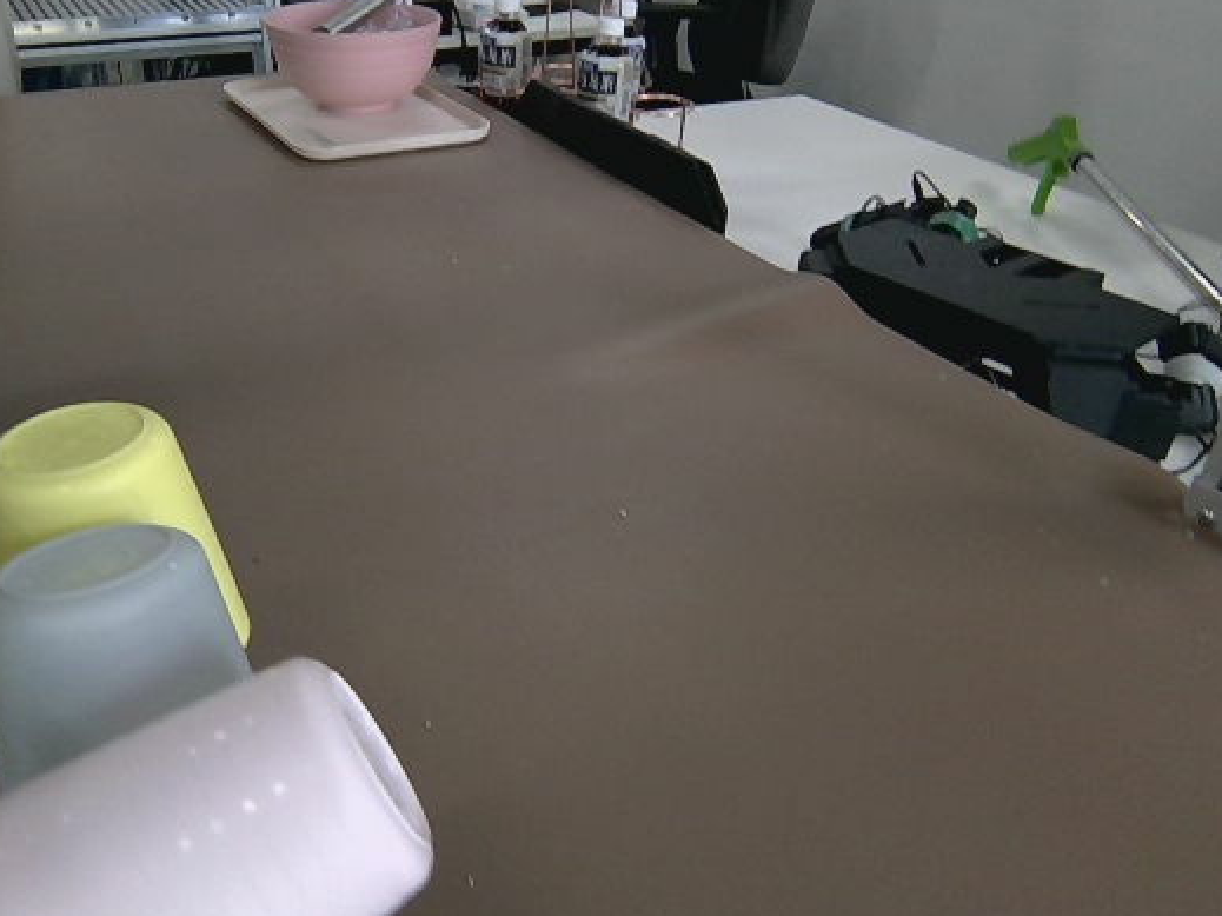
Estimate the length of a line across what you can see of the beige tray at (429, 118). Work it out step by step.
Physical size ≈ 26.2 cm
Edge pixels: (251, 115), (488, 129)
Size in the image = √((488 - 251)² + (129 - 115)²) = 237 px
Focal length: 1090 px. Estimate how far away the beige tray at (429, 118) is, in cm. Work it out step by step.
Depth = focal length · physical size / size in the image = 1090 · 26.2 / 237 = 120.5 cm
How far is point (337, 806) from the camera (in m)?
0.218
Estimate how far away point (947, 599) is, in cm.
52.6
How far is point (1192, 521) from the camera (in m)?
0.583
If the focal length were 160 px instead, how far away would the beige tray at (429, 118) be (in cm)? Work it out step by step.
Depth = focal length · physical size / size in the image = 160 · 26.2 / 237 = 17.7 cm
